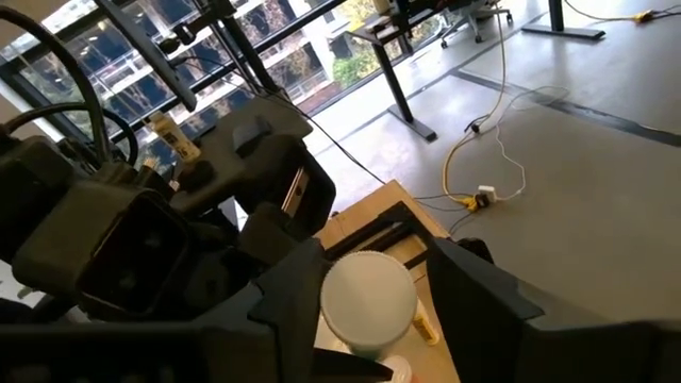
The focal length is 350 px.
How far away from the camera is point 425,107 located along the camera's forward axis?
8.699 feet

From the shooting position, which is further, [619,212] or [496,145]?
[496,145]

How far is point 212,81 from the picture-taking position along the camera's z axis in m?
2.985

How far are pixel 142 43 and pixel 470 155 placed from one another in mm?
1754

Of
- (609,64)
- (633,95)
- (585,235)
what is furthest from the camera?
(609,64)

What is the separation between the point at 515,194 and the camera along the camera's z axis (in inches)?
66.29

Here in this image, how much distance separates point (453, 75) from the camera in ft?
9.322

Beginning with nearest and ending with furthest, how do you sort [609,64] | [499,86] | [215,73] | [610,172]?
[610,172], [609,64], [499,86], [215,73]

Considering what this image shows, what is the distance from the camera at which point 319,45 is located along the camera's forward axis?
3.249m

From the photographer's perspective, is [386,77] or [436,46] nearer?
[386,77]

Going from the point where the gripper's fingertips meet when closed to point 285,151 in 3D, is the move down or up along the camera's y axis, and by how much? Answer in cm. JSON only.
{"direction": "up", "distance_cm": 4.1}

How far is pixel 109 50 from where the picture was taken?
8.849ft

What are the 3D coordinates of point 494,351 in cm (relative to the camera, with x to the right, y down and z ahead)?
(2.9, 3.2, 6.9)

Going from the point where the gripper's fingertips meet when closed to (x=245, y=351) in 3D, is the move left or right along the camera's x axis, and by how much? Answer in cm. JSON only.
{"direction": "left", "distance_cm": 2.4}

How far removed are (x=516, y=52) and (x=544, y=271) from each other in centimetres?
196.9

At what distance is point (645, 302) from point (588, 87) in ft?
4.547

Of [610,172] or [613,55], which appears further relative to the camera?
[613,55]

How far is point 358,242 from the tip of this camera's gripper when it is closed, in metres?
0.589

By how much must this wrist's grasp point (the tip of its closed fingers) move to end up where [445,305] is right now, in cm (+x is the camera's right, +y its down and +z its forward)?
(1.6, 1.2, -1.7)

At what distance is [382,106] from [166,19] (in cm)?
185.6

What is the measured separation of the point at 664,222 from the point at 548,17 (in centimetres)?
217.0

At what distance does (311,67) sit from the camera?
3336 millimetres

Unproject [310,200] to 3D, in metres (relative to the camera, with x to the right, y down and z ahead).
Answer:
(-0.022, 0.005, 0.203)

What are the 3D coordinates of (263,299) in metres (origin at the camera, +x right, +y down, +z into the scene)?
(-0.016, 0.021, 0.066)

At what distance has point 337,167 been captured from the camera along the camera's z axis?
2.583 m

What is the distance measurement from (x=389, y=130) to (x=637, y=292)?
182.2 centimetres

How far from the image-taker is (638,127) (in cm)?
164.0
